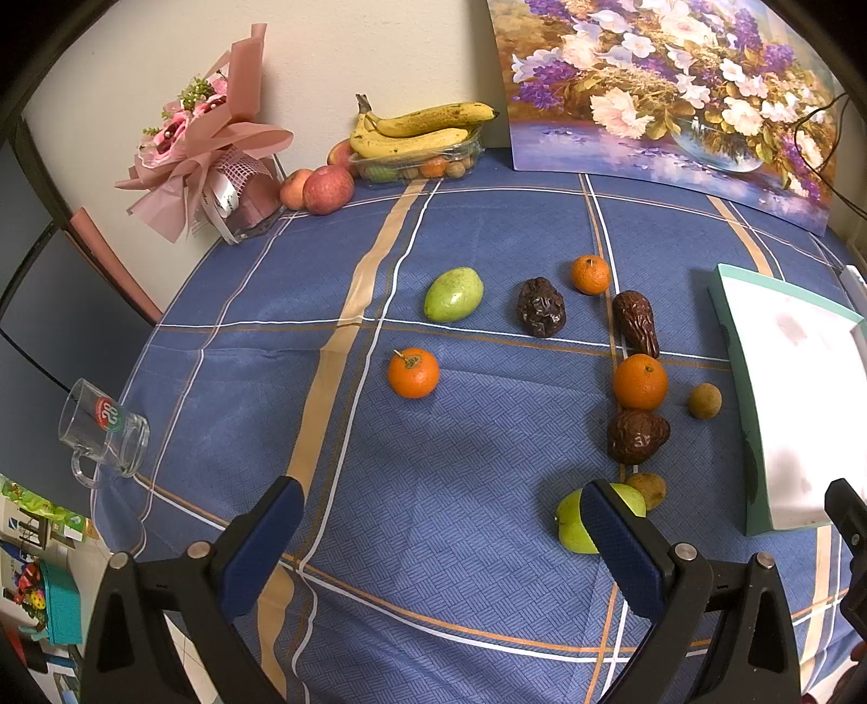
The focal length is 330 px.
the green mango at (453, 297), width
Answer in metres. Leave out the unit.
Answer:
0.051
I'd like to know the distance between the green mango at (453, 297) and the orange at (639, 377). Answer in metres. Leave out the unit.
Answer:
0.145
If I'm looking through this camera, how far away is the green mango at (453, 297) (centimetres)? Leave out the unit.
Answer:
24.5
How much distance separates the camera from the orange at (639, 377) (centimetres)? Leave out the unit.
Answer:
17.9
